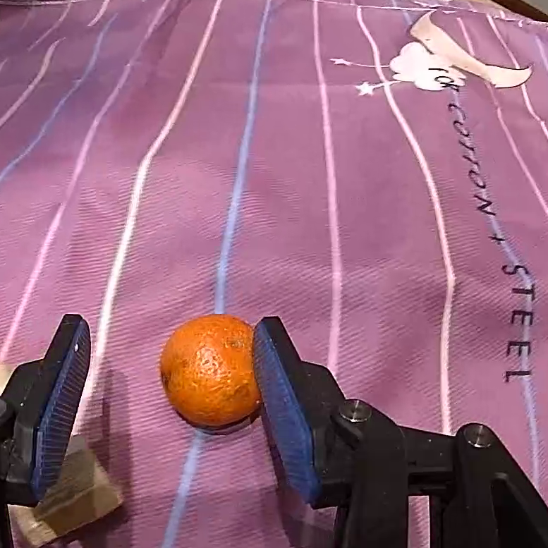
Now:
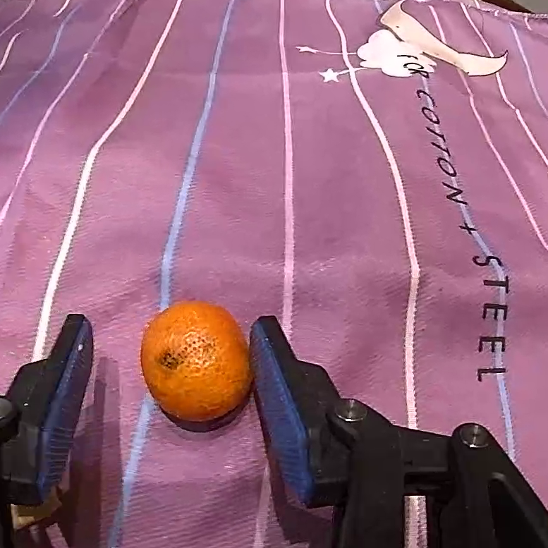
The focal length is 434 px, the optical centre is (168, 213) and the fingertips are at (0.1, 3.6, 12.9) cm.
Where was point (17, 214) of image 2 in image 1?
[72, 223]
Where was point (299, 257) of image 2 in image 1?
[345, 266]
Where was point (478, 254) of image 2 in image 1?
[507, 264]
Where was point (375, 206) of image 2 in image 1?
[411, 217]
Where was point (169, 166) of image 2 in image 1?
[218, 176]
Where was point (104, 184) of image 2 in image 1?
[157, 193]
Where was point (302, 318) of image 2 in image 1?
[349, 323]
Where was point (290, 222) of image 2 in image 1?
[335, 232]
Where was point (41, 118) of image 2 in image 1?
[88, 127]
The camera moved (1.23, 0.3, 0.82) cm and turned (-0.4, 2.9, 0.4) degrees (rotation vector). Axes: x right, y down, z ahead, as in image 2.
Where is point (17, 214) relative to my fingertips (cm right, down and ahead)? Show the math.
In image 1: (72, 223)
Lens distortion: too large to triangulate
Estimated depth ≈ 18.2 cm
Right of the camera ≈ -6.6 cm
Down from the camera ≈ 0.0 cm
From the fingertips = (right, down, depth) - fingertips = (-6.6, 0.0, 18.2) - (0.1, 3.6, 12.9) = (-6.7, -3.6, 5.3) cm
Between the fingers? no
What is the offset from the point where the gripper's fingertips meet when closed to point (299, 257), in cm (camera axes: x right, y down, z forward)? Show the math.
In image 1: (345, 266)
Lens distortion: too large to triangulate
Estimated depth ≈ 14.6 cm
Right of the camera ≈ 4.6 cm
Down from the camera ≈ 1.5 cm
From the fingertips = (right, down, depth) - fingertips = (4.6, 1.5, 14.6) - (0.1, 3.6, 12.9) = (4.5, -2.1, 1.7) cm
Between the fingers? no
